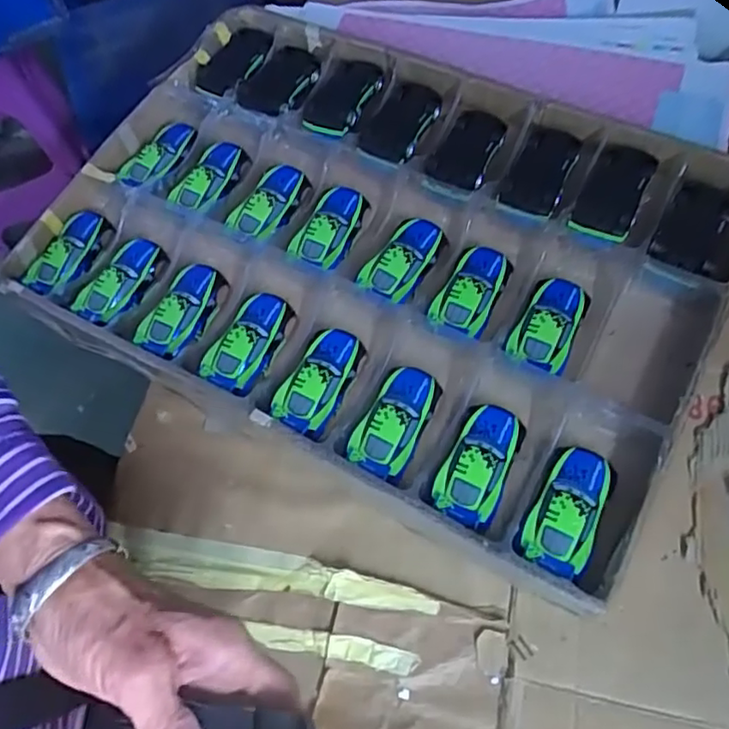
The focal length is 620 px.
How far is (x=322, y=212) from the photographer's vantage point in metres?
0.631

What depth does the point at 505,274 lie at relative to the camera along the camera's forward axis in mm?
607

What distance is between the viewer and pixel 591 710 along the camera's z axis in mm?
464

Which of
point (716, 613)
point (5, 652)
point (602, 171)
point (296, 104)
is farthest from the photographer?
point (296, 104)

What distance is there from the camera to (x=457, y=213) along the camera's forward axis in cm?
63.7

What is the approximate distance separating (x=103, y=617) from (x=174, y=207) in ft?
1.594

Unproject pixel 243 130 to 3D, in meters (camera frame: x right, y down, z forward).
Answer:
(-0.139, -0.267, 0.703)

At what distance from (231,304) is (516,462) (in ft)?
1.036

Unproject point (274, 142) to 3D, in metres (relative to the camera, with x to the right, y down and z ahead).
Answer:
(-0.100, -0.248, 0.689)

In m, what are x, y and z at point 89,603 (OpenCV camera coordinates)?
(-0.120, 0.104, 0.273)

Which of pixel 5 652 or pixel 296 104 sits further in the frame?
pixel 296 104

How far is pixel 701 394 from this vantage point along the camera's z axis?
0.559m

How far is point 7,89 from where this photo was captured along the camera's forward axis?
51.10 inches

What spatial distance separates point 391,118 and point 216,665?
1.884ft

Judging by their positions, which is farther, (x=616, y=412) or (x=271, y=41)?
(x=271, y=41)

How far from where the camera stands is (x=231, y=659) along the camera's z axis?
29.0 cm

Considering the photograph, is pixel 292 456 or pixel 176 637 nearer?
pixel 176 637

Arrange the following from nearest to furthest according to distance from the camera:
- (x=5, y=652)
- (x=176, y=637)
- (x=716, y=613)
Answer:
(x=176, y=637) → (x=5, y=652) → (x=716, y=613)

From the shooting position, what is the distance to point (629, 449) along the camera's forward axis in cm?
52.3

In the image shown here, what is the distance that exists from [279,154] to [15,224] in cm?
113.3

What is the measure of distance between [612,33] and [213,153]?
0.482m

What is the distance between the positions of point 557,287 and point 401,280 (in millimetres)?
148

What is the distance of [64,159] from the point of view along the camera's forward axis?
1.434m
